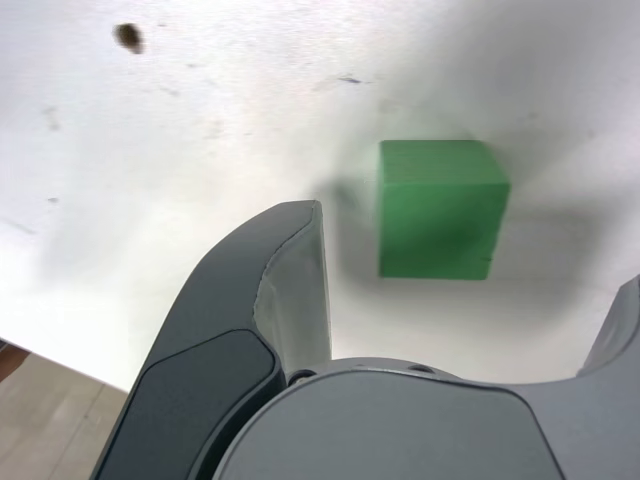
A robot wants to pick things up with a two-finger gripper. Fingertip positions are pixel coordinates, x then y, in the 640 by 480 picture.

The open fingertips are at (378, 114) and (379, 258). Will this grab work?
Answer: Yes

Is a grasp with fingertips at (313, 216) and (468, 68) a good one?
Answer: No

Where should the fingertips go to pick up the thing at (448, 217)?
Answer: [[346, 242], [501, 103]]

